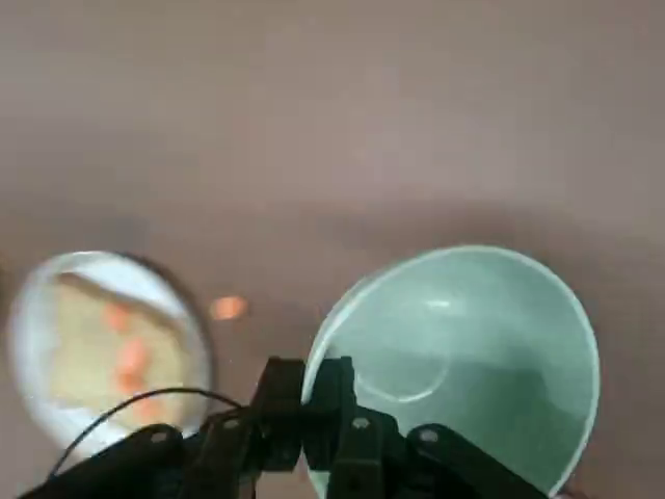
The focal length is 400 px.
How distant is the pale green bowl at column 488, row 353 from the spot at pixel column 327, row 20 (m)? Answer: About 0.223 meters
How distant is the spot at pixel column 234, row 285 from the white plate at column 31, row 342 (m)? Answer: About 0.201 meters
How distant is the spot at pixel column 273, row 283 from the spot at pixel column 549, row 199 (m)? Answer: About 0.188 meters
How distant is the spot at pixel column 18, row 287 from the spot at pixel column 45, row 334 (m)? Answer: About 0.066 meters
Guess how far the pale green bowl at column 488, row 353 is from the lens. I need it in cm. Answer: About 17.7 centimeters
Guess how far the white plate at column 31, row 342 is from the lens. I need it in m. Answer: About 0.347 meters
